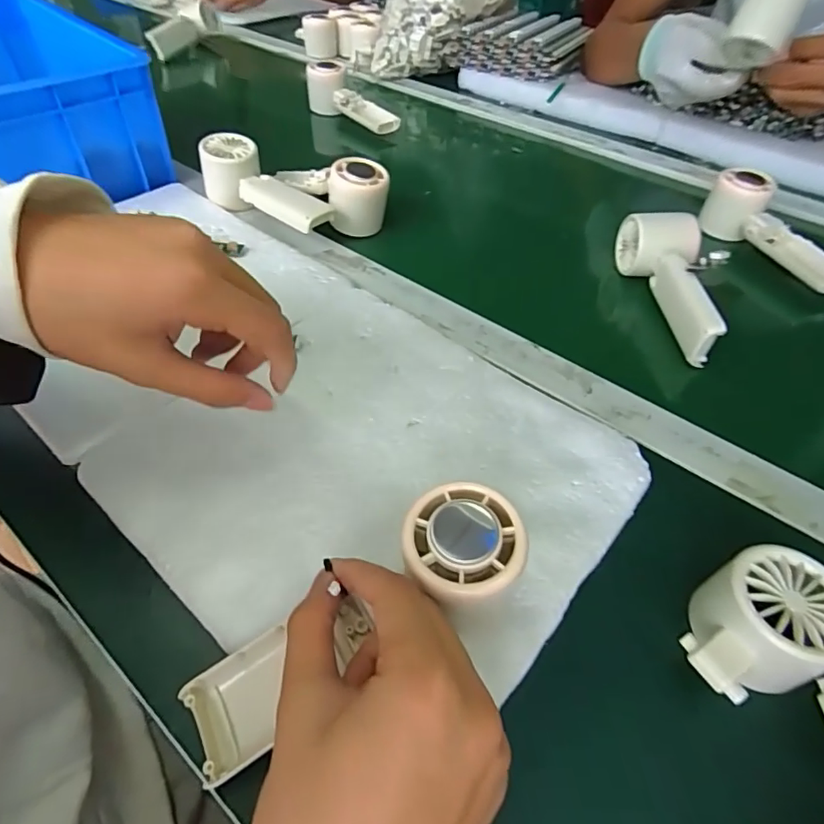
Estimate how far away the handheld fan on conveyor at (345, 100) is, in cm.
69.6
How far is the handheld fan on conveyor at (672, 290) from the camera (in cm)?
42.9
